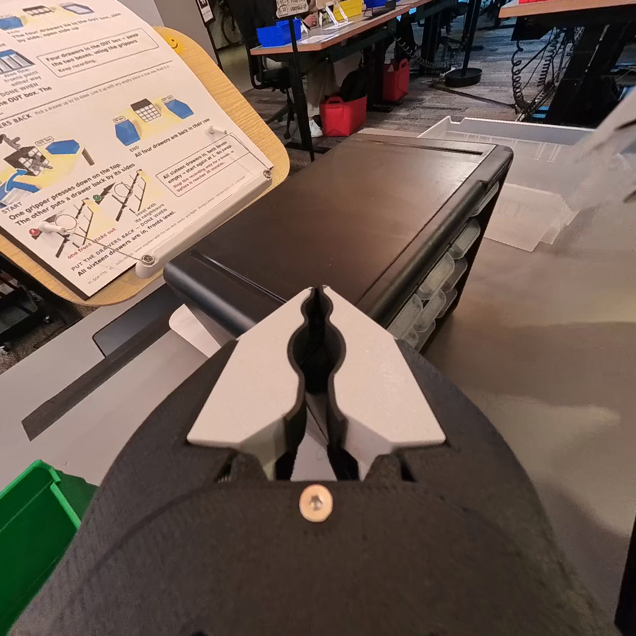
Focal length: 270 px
Roughly how far is the instruction board located at column 113, row 144 from the green bin located at column 31, row 537 in the actual scene? (Unit: cm)
40.2 centimetres
Estimate how far from the lens the green bin located at column 31, row 537 is. (Unit: cm)
25.3 centimetres
How far away from the viewer does the instruction board located at column 113, row 144 sit? (Unit: cm)
29.1 centimetres
Need the farther of the black drawer cabinet located at column 344, row 220 and point column 575, row 347 from the camera.
point column 575, row 347
I'm trying to figure out if point column 316, row 22 or point column 170, row 56 is closer to the camera. Which?
point column 170, row 56
If you stretched a string from the black drawer cabinet located at column 344, row 220 straight to point column 315, row 75, how long would it be? (Unit: cm)
308.4 centimetres
What distance is point column 104, row 326 from the camera at? (Unit: cm)
48.4 centimetres
